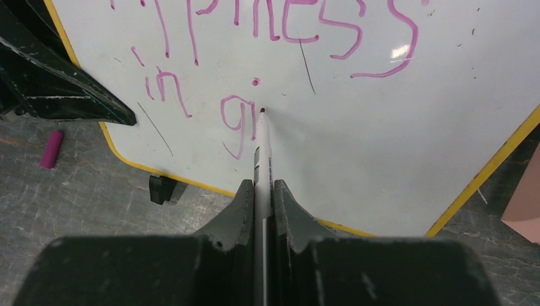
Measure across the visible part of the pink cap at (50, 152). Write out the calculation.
Physical span ≈ 4.3 cm
Edges: (46, 168), (57, 130)
Span in the image = √((57 − 46)² + (168 − 130)²) = 40 px
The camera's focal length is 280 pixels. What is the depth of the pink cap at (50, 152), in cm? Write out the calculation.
Distance = focal length × physical span / span in the image = 280 × 4.3 / 40 = 30.1 cm
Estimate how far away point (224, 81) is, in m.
0.182
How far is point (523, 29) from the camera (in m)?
0.125
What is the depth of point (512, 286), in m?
0.243
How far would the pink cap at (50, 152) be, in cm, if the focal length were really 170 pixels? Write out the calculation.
Distance = focal length × physical span / span in the image = 170 × 4.3 / 40 = 18.3 cm
